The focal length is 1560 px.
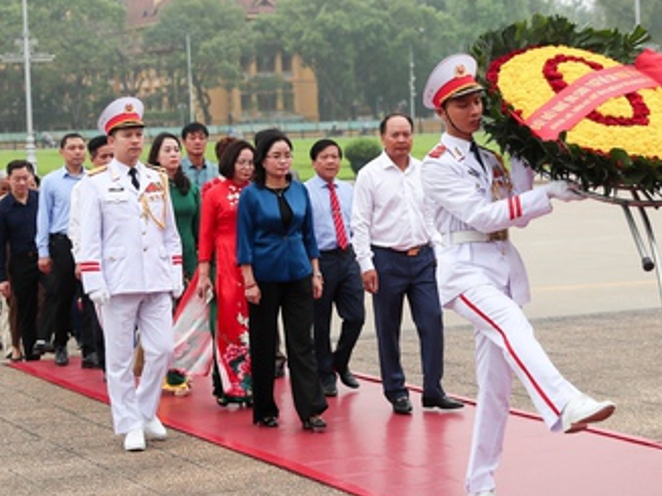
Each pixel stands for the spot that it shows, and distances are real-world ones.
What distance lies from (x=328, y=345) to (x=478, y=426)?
12.5 feet

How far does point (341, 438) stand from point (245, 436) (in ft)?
1.92

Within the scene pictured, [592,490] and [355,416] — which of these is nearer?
[592,490]

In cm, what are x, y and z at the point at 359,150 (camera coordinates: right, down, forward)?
(85, -292, 4698)

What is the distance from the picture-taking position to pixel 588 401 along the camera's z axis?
6196 millimetres

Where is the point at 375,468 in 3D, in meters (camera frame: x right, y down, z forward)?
(0.23, 1.13, 7.98)

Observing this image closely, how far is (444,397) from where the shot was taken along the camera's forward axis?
9714mm

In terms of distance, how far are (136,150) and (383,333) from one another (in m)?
1.93

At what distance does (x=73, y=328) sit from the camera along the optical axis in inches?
513

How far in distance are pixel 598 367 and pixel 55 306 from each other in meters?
4.41

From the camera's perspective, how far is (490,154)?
22.5 ft

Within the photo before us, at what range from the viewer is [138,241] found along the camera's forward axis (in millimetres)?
9124

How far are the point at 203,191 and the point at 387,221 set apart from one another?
1.26 metres

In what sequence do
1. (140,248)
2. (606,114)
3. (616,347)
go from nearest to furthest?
(606,114)
(140,248)
(616,347)

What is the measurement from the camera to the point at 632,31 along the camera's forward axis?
703 centimetres

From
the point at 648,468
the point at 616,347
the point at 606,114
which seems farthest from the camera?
the point at 616,347

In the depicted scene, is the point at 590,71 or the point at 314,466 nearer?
the point at 590,71

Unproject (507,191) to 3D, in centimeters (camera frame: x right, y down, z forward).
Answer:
(78, -25, 690)

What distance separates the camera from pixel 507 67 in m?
6.83

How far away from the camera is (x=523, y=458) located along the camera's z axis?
809 centimetres

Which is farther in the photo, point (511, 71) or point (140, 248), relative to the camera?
point (140, 248)

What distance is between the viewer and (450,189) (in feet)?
22.1

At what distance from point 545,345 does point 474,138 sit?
5.75m
